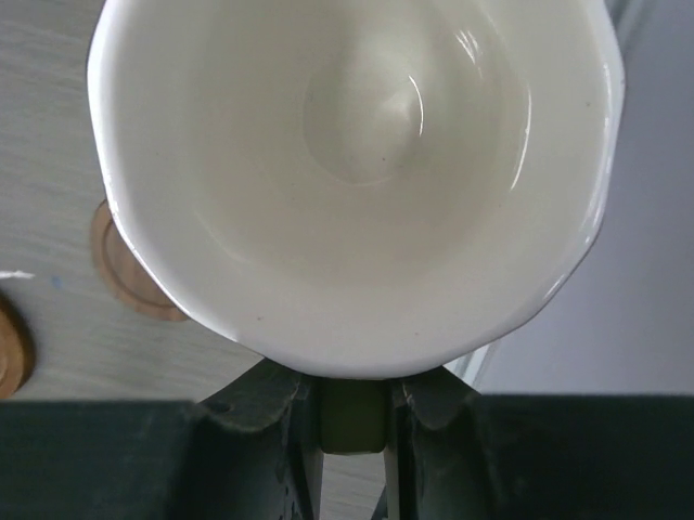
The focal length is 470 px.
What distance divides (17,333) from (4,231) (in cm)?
6.9

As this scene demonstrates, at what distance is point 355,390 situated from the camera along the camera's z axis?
101 millimetres

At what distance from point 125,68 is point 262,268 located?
40 mm

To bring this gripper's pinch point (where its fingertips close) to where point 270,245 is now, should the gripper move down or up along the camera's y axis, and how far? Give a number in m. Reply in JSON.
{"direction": "up", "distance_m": 0.023}

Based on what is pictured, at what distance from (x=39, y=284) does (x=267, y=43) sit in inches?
11.56

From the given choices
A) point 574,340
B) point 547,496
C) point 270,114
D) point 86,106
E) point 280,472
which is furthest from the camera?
point 574,340

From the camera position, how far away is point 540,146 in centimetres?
8.5

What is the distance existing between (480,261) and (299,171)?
0.044 metres

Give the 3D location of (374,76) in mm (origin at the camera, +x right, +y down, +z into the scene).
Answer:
(6, -40, 103)

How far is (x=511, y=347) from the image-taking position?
0.304 m

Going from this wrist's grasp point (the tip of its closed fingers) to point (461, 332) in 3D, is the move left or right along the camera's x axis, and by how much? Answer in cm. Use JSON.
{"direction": "right", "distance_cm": 1.9}

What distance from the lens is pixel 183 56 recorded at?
8.3cm

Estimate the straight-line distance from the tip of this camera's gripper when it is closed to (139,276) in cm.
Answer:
20.0

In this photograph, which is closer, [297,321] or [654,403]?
[654,403]

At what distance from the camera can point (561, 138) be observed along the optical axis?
0.082 m

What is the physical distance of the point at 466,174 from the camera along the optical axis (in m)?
0.097

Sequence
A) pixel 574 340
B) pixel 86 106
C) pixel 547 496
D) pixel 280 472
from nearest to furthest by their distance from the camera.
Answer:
pixel 547 496 → pixel 280 472 → pixel 86 106 → pixel 574 340

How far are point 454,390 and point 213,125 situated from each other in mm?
67

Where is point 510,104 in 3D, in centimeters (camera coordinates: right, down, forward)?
(3.2, -3.0, 8.9)

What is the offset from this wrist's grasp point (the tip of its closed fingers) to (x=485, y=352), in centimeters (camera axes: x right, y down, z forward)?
(9.0, 4.2, 16.0)

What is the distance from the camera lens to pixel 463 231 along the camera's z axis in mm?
93

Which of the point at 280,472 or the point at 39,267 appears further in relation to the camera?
the point at 39,267

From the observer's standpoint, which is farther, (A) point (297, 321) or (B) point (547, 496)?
(A) point (297, 321)

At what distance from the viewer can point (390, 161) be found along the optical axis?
106 millimetres

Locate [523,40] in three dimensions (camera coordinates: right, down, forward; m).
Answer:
(0.031, -0.039, 0.082)

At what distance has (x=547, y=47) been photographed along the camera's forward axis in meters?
0.079

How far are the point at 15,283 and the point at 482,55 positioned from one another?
0.335 metres
